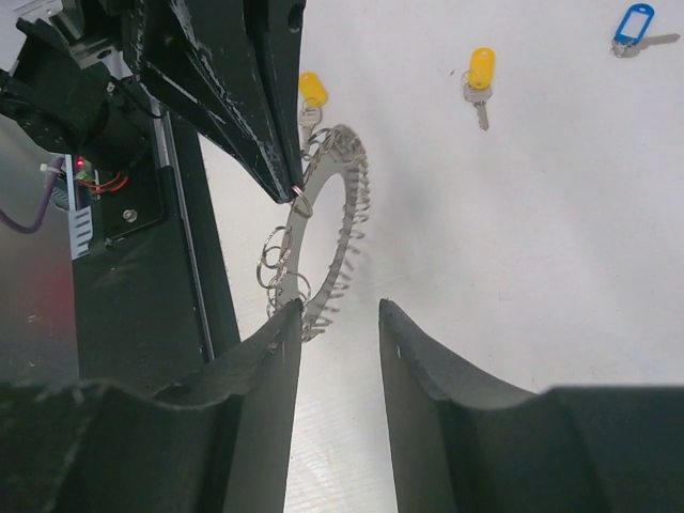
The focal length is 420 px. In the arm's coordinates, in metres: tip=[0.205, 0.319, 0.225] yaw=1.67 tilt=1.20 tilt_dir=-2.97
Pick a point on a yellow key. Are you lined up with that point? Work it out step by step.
Yellow key: at (481, 74)
Going straight down, the gripper lands at: (392, 359)
Error right in the image ~ 0.097 m
Error up in the image ~ 0.261 m
Image right, in the arm's axes = (cos(yaw), sin(yaw)) = (cos(1.67), sin(1.67)) = (-0.099, 0.995)
Image up, in the arm's axes = (-sin(yaw), cos(yaw)) = (-0.995, -0.099)
Move = error right * image right + error up * image up = 0.097 * (-0.099, 0.995) + 0.261 * (-0.995, -0.099) = (-0.269, 0.071) m
Goal = tip + move = (0.205, 0.319) + (-0.269, 0.071) = (-0.064, 0.390) m
Distance to move = sqrt((-0.269)**2 + 0.071**2) = 0.278 m
Lined up (within 0.02 m)? 0.278 >= 0.02, so no
